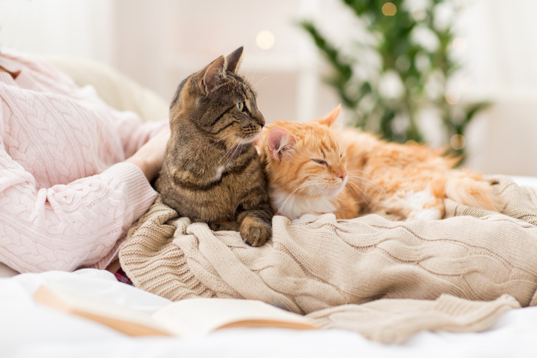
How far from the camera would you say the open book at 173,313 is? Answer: 538mm
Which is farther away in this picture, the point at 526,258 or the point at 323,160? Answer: the point at 323,160
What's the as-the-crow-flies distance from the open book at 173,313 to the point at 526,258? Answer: 397mm
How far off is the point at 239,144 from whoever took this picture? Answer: 689mm
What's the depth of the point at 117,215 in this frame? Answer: 669mm
